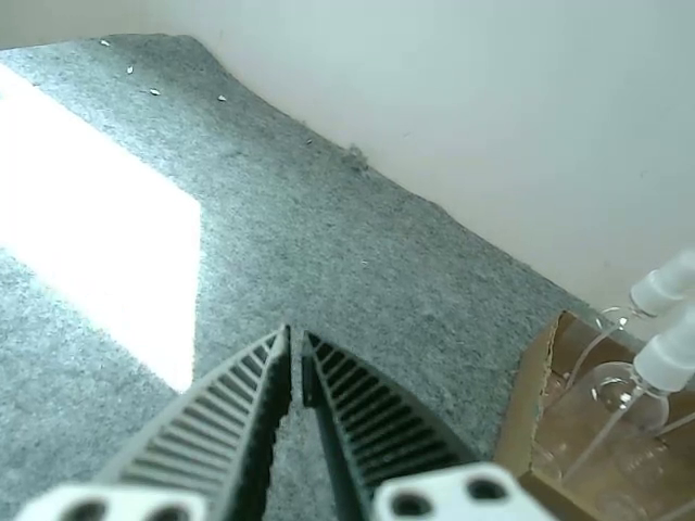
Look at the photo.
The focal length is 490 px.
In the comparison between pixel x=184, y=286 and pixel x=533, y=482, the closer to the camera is pixel x=533, y=482.
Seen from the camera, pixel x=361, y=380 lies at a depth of 10.5 centimeters.
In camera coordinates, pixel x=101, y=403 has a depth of 24.3 centimeters.
